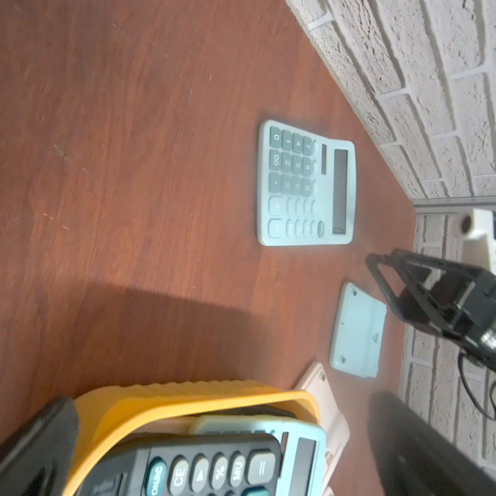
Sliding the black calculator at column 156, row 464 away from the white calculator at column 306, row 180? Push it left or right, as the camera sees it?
left
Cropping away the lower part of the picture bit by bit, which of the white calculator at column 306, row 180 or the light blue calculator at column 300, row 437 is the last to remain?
the white calculator
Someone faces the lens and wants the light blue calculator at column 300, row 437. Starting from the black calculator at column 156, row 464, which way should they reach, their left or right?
left
